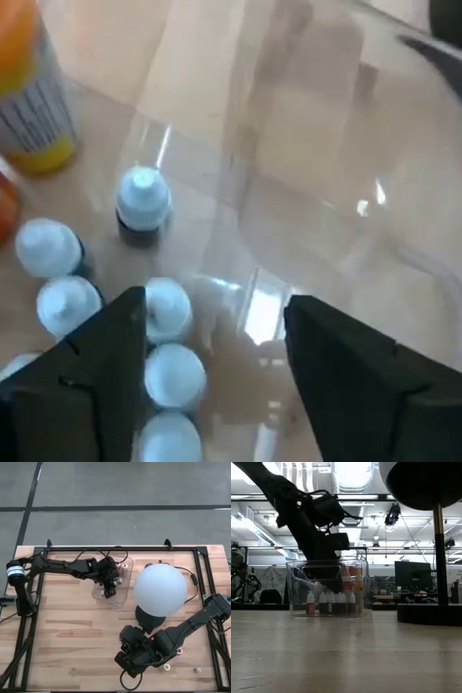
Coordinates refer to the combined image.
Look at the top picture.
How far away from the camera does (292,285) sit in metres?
0.168

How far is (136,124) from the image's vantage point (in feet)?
0.561

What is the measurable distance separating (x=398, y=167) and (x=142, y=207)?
0.393 feet

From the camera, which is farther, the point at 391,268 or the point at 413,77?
the point at 413,77

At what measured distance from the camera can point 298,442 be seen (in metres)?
0.156

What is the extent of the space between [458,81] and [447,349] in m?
0.116

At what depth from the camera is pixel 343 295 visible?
0.560 feet

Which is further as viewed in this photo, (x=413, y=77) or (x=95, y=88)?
(x=413, y=77)

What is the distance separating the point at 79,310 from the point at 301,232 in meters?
0.096

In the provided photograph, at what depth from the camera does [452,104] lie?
0.651 ft

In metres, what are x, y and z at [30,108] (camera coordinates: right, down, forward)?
(-0.058, -0.035, 0.114)

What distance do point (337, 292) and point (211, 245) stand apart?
0.053 m

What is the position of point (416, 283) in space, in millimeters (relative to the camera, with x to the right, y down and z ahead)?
(74, 21, 177)

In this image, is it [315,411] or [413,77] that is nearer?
[315,411]

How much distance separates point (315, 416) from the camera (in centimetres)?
9.2

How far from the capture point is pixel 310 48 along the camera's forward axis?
0.633 feet

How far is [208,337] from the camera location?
0.158 meters
